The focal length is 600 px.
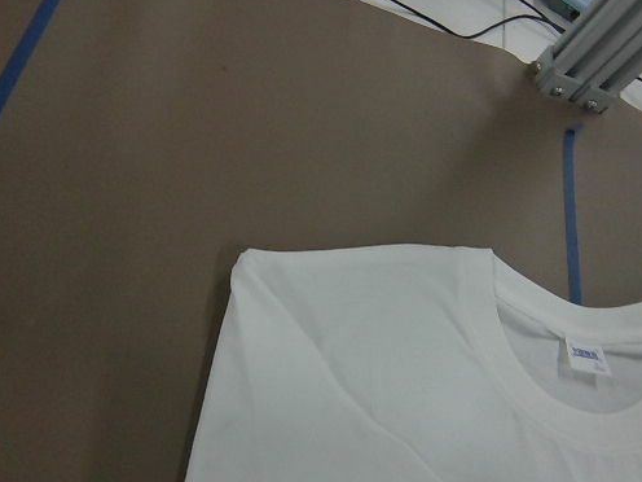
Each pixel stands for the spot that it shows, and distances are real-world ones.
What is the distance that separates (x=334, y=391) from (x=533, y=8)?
1.948ft

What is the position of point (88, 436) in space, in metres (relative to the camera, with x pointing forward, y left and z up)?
(0.288, 0.113, -0.095)

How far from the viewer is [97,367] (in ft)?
0.999

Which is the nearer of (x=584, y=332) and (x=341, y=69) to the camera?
(x=584, y=332)

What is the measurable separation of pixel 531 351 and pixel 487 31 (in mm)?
449

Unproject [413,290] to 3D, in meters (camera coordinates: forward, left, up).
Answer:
(0.386, -0.059, -0.032)

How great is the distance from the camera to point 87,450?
0.286 m

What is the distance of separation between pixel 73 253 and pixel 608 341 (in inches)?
13.87

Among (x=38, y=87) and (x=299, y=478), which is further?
(x=38, y=87)

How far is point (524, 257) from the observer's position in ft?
1.406

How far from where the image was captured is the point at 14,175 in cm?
33.7

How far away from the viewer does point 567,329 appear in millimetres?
411

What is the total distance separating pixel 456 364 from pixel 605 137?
0.878 feet

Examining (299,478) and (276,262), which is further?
(276,262)

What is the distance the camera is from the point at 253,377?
1.074ft

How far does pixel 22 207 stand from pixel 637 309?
41.5 cm

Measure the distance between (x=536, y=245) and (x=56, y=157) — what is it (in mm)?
326

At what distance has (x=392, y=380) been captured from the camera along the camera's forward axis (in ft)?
1.159

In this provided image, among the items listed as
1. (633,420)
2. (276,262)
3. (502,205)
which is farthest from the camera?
(502,205)

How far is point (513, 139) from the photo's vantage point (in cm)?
47.9

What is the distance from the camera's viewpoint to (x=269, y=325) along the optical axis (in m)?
0.344

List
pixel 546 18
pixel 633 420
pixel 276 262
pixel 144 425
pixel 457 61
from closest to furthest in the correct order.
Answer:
pixel 144 425 < pixel 276 262 < pixel 633 420 < pixel 457 61 < pixel 546 18

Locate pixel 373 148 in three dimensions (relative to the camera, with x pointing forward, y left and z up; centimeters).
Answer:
(43.0, -3.7, 6.6)
